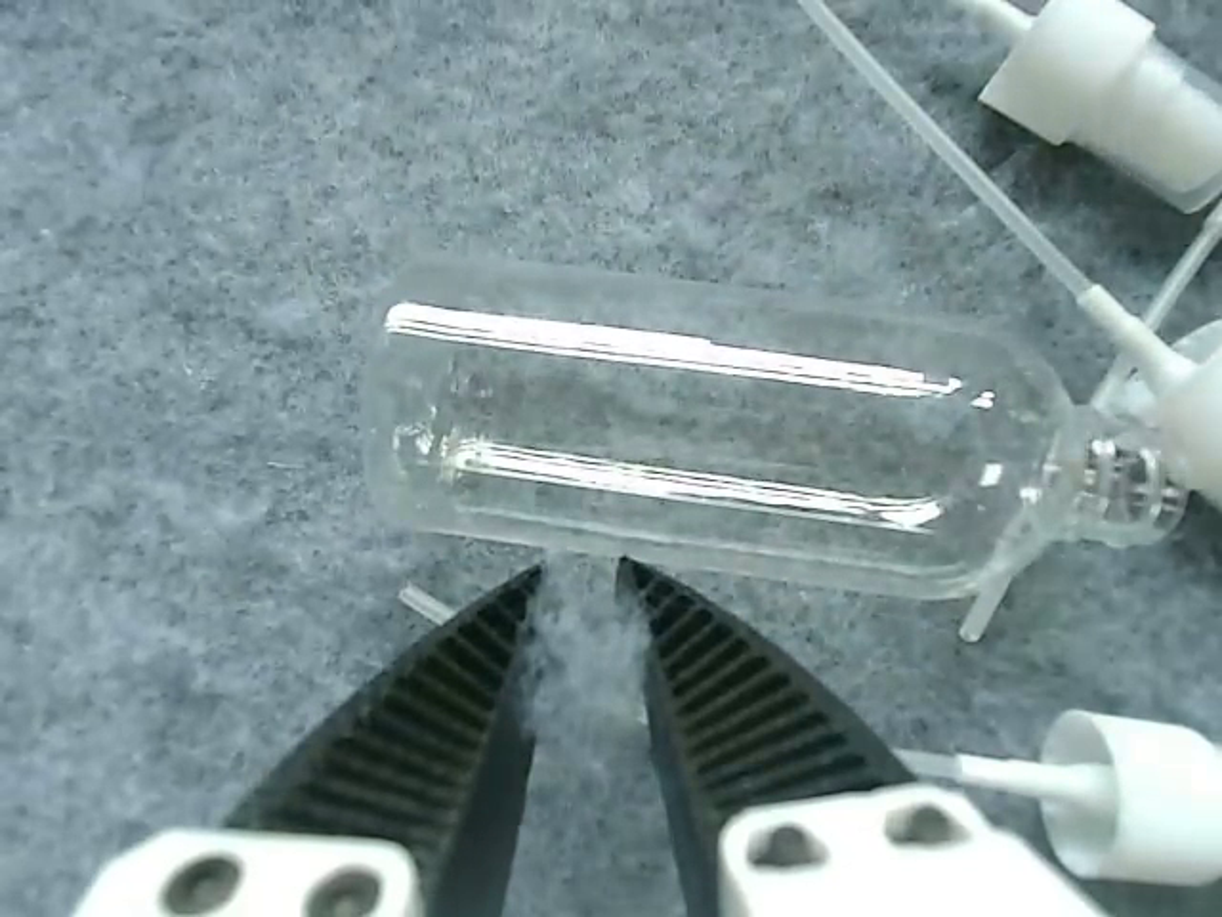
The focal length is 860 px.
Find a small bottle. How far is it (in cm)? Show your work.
Pixel: (663, 421)
Endpoints: (368, 380), (1182, 489)
Size in the image = sqrt((1182 - 368)**2 + (489 - 380)**2) = 821 px
True size ~ 13.2 cm
Depth = focal length * true size / size in the image = 860 * 13.2 / 821 = 13.8 cm
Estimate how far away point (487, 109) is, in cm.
16.1
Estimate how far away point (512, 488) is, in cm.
14.6
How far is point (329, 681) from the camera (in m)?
0.145
